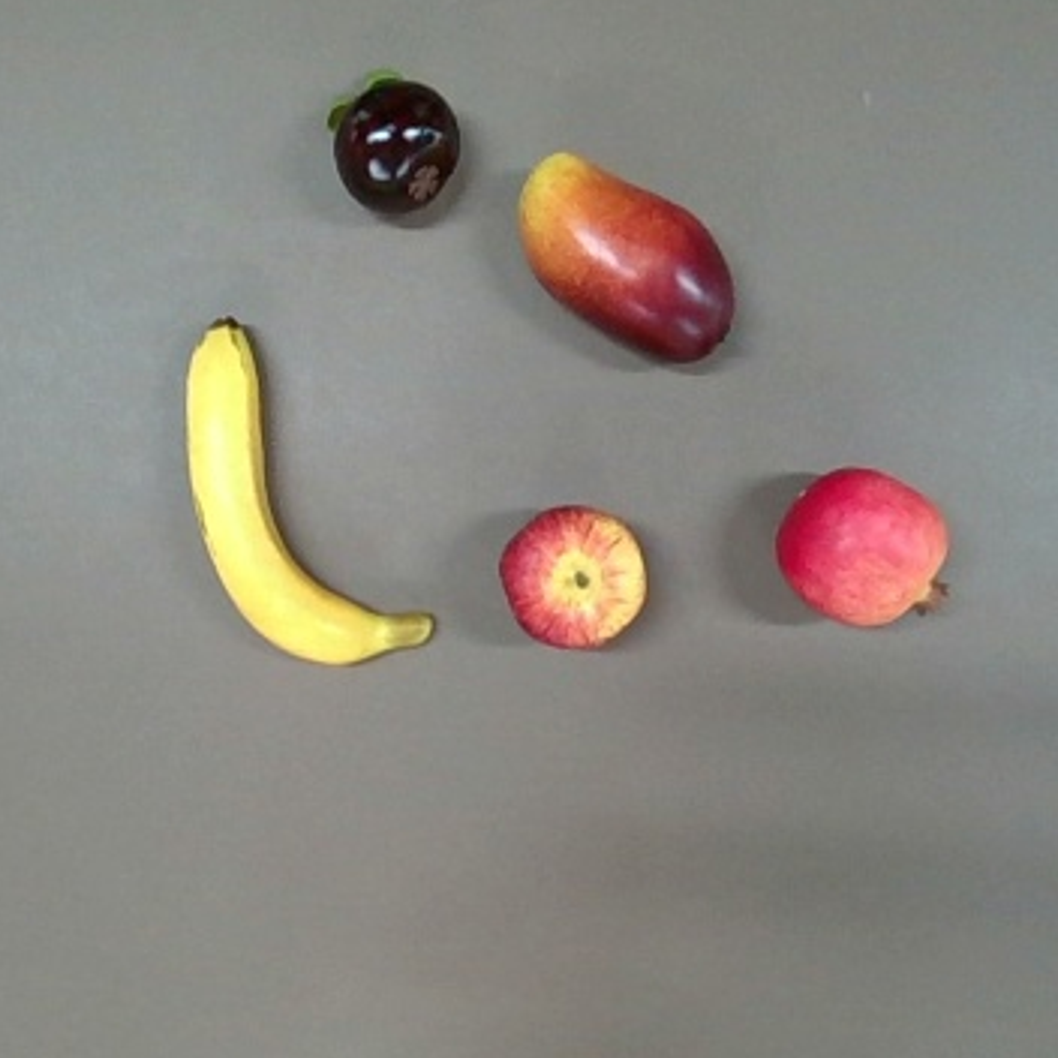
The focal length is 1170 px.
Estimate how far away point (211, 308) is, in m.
0.609
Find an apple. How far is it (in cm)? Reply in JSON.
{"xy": [572, 563], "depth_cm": 56.3}
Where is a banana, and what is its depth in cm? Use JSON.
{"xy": [314, 623], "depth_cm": 60.1}
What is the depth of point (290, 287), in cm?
60.6
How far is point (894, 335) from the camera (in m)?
0.598
